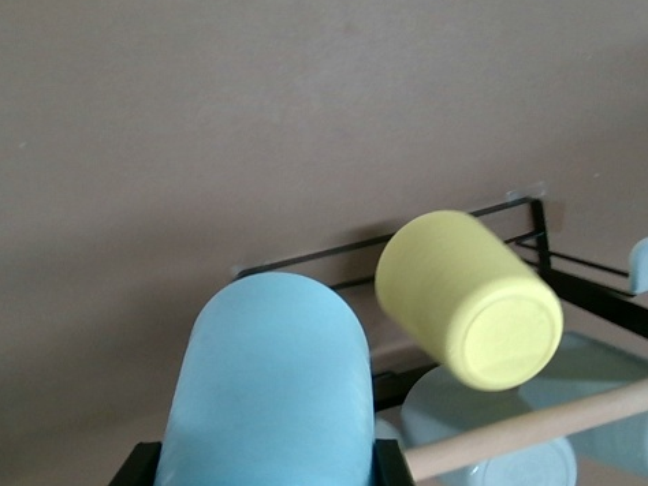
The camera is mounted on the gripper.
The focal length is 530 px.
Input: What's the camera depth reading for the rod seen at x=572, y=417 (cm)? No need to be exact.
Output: Approximately 23 centimeters
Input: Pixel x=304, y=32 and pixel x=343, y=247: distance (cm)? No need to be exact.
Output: Approximately 15 centimeters
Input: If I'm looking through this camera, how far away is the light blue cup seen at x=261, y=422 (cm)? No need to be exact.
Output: Approximately 13 centimeters
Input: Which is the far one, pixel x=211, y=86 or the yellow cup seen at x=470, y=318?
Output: Pixel x=211, y=86
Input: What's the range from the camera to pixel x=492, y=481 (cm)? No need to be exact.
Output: Approximately 26 centimeters
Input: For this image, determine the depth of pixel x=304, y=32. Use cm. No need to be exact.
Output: Approximately 36 centimeters
